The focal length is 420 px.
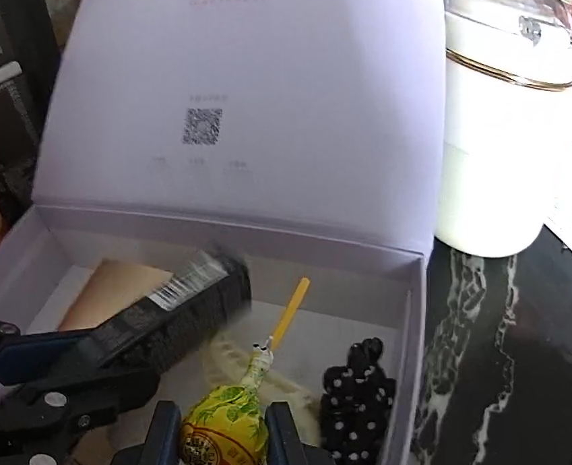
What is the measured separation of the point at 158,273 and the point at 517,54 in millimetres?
192

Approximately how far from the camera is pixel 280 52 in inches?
7.48

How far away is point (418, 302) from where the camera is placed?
15.7 cm

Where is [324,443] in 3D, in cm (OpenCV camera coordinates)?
(1.6, 7.8, 14.1)

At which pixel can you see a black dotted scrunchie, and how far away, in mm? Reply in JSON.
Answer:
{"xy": [356, 411], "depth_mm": 143}

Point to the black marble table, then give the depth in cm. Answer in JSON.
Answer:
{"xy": [535, 384], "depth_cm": 18.1}

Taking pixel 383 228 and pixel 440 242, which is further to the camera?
pixel 440 242

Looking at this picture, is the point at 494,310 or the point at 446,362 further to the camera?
the point at 494,310

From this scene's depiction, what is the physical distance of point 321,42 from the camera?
0.186 meters

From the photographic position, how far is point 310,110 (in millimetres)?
184

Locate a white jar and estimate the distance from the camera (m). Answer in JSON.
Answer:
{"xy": [494, 128], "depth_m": 0.184}

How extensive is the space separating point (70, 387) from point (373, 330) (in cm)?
14.8

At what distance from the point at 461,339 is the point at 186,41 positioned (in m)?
0.215

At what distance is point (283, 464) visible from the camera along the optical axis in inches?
3.18

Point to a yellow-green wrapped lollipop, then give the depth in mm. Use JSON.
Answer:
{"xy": [221, 441], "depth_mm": 95}

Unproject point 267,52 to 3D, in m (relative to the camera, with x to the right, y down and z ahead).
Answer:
(-0.006, -0.089, 0.191)

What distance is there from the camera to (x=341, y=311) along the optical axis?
0.680 ft

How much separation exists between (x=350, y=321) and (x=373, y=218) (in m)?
0.062

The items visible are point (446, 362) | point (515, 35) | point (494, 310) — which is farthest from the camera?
point (494, 310)

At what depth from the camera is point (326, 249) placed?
0.183 metres

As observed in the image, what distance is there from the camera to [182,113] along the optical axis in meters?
0.199
